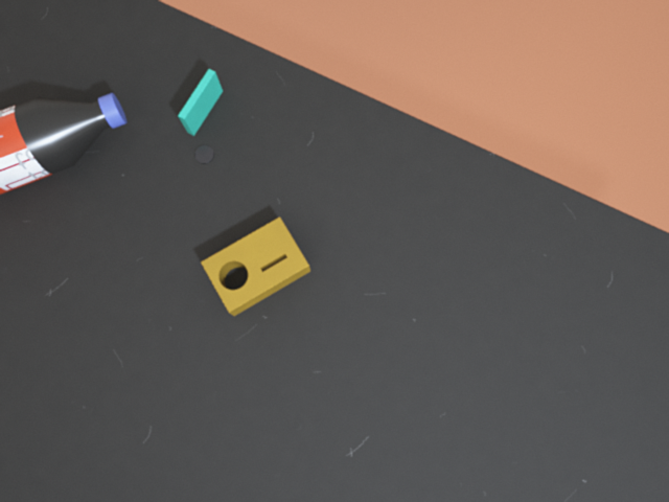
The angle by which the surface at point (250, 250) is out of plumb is 90°.
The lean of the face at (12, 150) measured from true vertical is 56°.
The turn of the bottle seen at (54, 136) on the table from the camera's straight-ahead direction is 69°.
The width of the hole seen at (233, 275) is 27 mm.
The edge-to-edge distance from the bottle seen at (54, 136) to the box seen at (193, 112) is 52 mm.
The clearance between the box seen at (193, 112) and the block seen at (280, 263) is 126 mm.
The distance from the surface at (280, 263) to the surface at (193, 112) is 170 mm.
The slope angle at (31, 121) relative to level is 5°.
